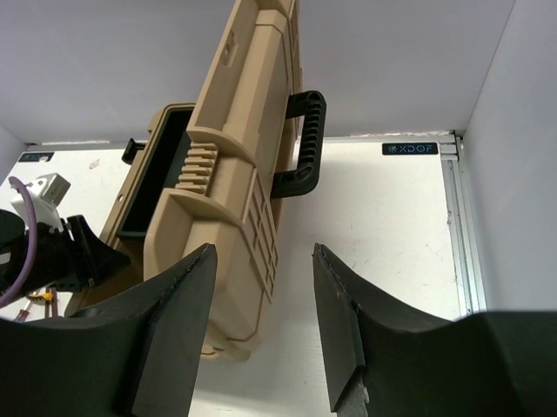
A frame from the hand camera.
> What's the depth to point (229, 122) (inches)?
10.8 in
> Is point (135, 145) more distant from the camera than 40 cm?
yes
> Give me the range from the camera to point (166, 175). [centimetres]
63.6 cm
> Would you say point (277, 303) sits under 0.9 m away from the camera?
yes
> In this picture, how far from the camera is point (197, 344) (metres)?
0.116 m
